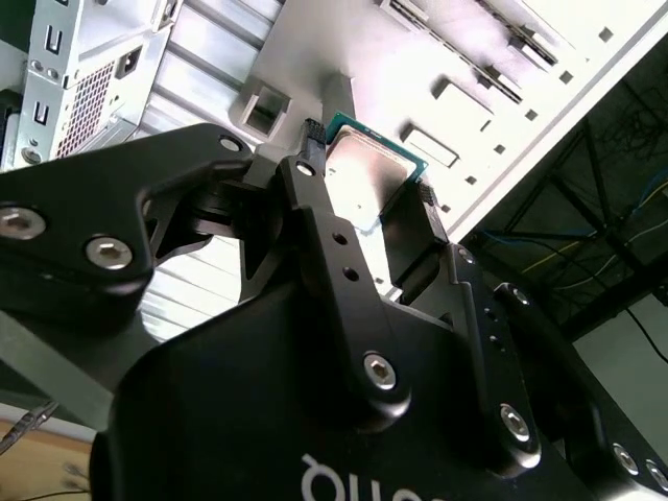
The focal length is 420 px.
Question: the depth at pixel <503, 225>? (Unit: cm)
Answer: I'd estimate 142.9 centimetres.

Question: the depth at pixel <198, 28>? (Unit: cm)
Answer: I'd estimate 33.0 centimetres.

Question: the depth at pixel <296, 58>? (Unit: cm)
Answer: I'd estimate 34.1 centimetres.

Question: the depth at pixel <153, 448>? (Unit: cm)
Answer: I'd estimate 5.1 centimetres.

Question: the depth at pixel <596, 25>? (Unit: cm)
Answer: I'd estimate 33.6 centimetres.

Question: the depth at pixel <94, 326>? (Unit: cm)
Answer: I'd estimate 6.5 centimetres.

